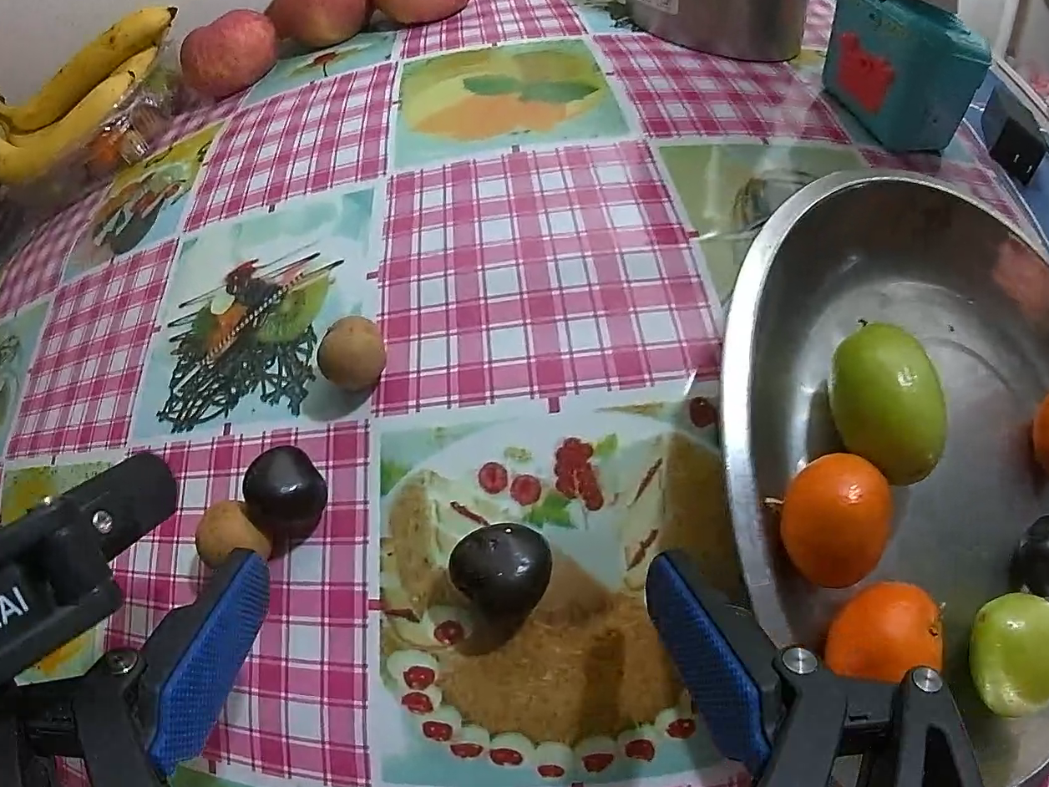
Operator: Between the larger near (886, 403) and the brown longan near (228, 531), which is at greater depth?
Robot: brown longan
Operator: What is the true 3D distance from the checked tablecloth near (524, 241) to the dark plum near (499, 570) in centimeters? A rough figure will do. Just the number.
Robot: 12
